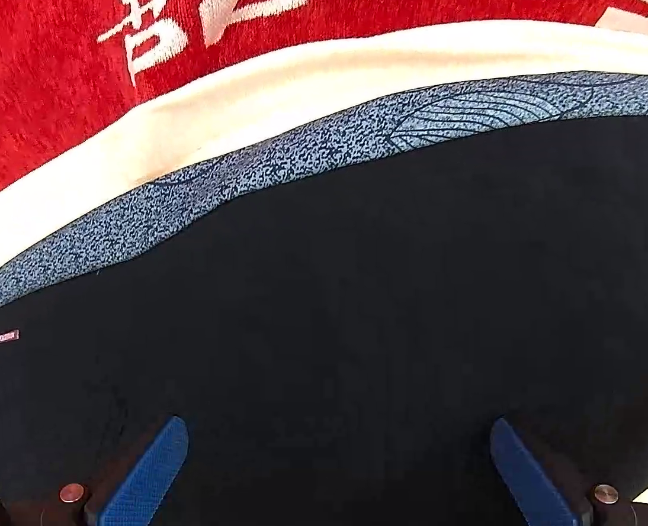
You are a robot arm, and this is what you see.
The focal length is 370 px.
The scene depth at pixel x=481, y=245 is 14 cm.
The distance separating pixel x=481, y=245 and pixel x=468, y=194 is roughly 3 cm.
The camera is separated from pixel x=468, y=194 by 15 cm.
The distance separating pixel x=497, y=422 and pixel x=505, y=447 is roughly 1 cm.
Going straight from pixel x=189, y=363 to pixel x=467, y=97 covers 19 cm.
The camera sees pixel x=33, y=364 at a depth of 17 cm.
From where the picture was taken, pixel x=467, y=97 is about 17 cm away.
The picture puts pixel x=189, y=363 at a depth of 14 cm.
